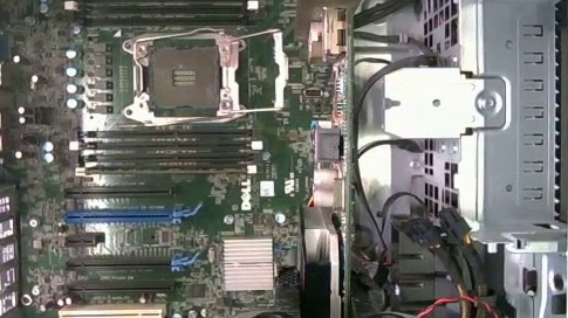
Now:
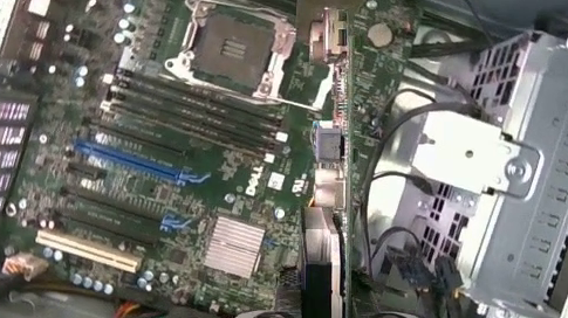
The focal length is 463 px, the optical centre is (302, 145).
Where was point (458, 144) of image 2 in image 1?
[423, 97]
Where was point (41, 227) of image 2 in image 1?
[60, 306]
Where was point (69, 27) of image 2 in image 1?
[21, 109]
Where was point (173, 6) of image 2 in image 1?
[113, 56]
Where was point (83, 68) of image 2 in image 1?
[48, 143]
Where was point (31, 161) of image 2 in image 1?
[29, 248]
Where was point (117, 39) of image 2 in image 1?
[71, 105]
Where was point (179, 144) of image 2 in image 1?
[163, 184]
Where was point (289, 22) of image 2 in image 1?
[228, 33]
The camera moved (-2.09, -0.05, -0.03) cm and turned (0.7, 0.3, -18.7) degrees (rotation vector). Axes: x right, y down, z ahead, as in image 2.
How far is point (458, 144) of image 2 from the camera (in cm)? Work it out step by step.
In image 1: (423, 97)
Lens distortion: small
Corrected for the turn = (423, 97) rotated by (-0.7, -0.3, 18.7) degrees = (428, 144)
Shift in x = 428 − 458 = -30 px
Pixels from centre = 428 − 302 = 126 px
Depth = (focal length × move right − pixels from centre × move ahead) ÷ shift = (463 × (-2.09) − 126 × (-0.03)) ÷ (-30) = (-967.67 − (-3.78)) ÷ (-30) = -963.89 ÷ (-30) = 32.1 cm
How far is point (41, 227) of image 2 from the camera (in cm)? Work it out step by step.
In image 1: (60, 306)
Lens distortion: small
Corrected for the turn = (60, 306) rotated by (-0.7, -0.3, 18.7) degrees = (16, 226)
Shift in x = 16 − 41 = -25 px
Pixels from centre = 16 − 302 = -286 px
Depth = (focal length × move right − pixels from centre × move ahead) ÷ shift = (463 × (-2.09) − (-286) × (-0.03)) ÷ (-25) = (-967.67 − 8.58) ÷ (-25) = -976.25 ÷ (-25) = 39.0 cm
